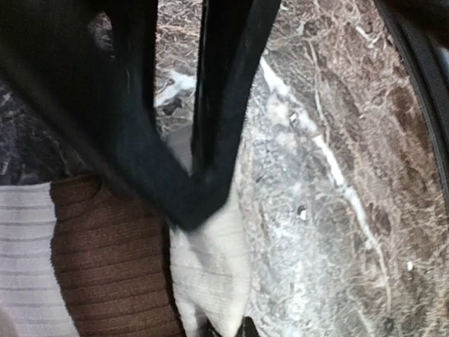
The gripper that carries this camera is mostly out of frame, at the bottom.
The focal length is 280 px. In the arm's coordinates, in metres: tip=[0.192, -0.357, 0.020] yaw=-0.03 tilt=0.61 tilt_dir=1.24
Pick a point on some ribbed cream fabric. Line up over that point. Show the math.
Ribbed cream fabric: pixel (21, 330)
Going straight down, the gripper lands at: (226, 322)
Gap right in the picture ≈ -0.085 m
Gap up in the picture ≈ -0.008 m
Picture right, in the arm's axes = (cos(yaw), sin(yaw)) = (cos(-0.03), sin(-0.03)) = (1.000, -0.030)
Picture up, in the arm's axes = (-sin(yaw), cos(yaw)) = (0.030, 1.000)
Move = gap right * picture right + gap up * picture up = -0.085 * (1.000, -0.030) + (-0.008) * (0.030, 1.000) = (-0.085, -0.005) m
New position = tip + move = (0.192, -0.357) + (-0.085, -0.005) = (0.107, -0.362) m
Distance to move = sqrt((-0.085)^2 + (-0.005)^2) = 0.085 m
Lined up to begin with (within 0.02 m)? 0.085 >= 0.02, so no
